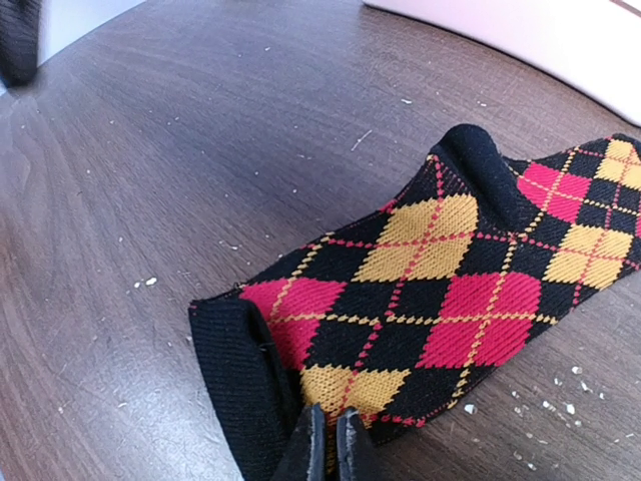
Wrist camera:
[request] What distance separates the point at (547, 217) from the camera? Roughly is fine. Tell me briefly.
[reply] 5 inches, roughly.
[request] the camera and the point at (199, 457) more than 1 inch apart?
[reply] Yep.
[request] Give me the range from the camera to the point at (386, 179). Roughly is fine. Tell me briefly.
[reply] 6 inches.
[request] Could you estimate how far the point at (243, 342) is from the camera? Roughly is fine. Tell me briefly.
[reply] Its depth is about 4 inches.
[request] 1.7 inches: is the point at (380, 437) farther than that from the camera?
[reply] Yep.
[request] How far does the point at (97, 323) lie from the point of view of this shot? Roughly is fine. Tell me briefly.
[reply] It's about 5 inches away.
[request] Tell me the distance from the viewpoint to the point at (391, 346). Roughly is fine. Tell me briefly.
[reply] It's 4 inches away.
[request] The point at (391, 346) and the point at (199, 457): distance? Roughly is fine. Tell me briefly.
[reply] Approximately 3 inches.
